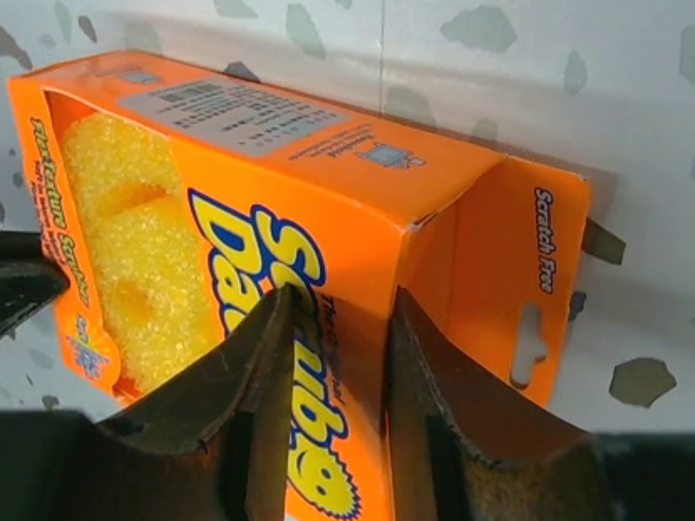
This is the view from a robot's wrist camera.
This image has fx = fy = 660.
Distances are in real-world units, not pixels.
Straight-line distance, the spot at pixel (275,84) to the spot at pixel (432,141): six centimetres.
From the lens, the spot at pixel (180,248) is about sixteen centimetres away.
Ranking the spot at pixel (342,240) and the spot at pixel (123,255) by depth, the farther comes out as the spot at pixel (123,255).
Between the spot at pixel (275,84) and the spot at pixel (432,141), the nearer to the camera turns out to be the spot at pixel (432,141).
